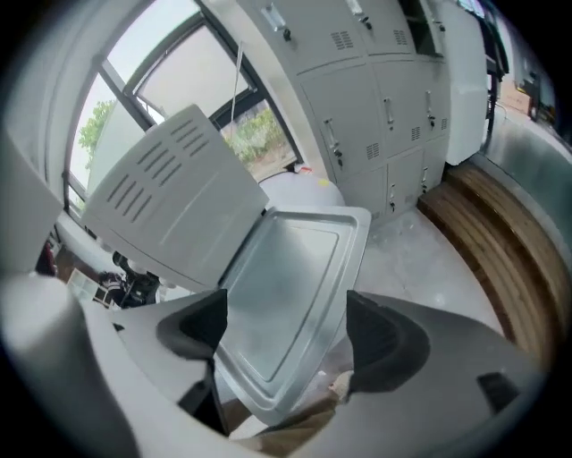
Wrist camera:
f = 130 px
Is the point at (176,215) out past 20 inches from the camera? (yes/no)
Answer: no
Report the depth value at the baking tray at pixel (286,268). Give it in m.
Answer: 0.203 meters
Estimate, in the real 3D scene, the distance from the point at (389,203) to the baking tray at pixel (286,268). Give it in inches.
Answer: 33.5 inches
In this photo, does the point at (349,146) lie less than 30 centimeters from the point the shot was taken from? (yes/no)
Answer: no
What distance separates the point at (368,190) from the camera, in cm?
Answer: 62.3 centimeters
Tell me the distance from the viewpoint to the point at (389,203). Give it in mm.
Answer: 713 millimeters
